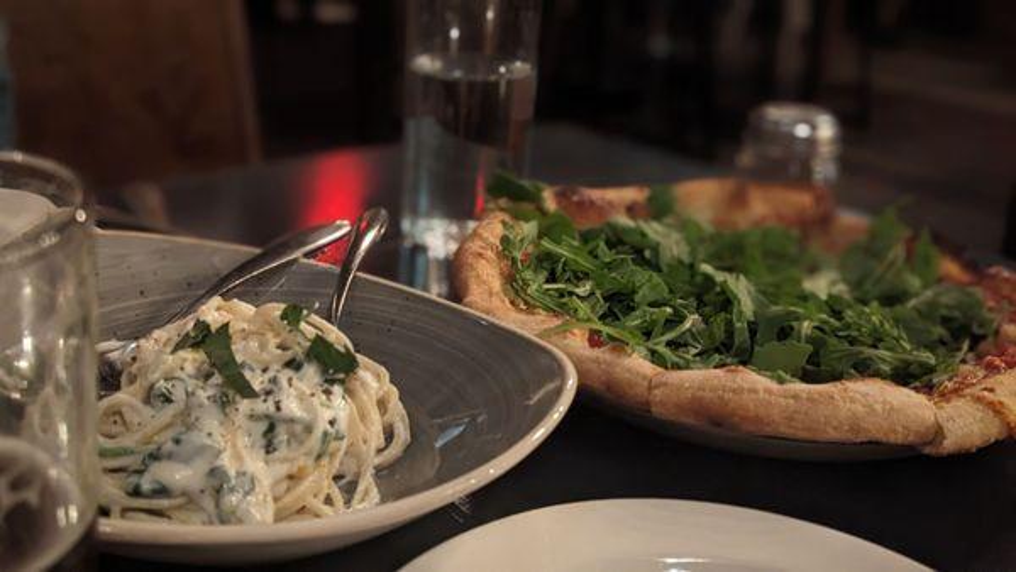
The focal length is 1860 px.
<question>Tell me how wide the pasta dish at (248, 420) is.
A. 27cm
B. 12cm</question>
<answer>B</answer>
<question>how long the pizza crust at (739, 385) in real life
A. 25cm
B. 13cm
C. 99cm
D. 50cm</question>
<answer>A</answer>
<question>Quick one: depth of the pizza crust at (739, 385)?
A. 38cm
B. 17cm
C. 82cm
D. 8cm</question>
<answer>C</answer>
